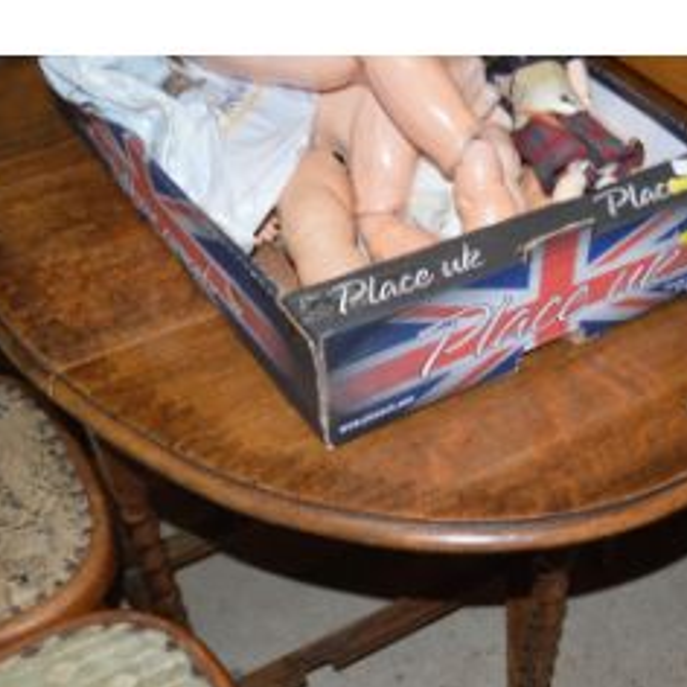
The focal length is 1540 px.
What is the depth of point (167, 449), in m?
1.17
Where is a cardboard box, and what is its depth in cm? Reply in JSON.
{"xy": [461, 275], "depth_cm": 110.7}
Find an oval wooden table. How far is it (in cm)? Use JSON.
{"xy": [411, 464], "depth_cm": 116.8}
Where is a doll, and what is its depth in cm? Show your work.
Pixel: (391, 149)
Opposite edges: (199, 62), (519, 164)
Size in pixels = √((519 − 199)² + (164 − 62)²) = 336 px
Actual size ≈ 28.0 cm
Depth = focal length × actual size / size in pixels = 1540 × 28.0 / 336 = 128.3 cm
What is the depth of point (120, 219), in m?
1.35
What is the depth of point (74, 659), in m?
1.33
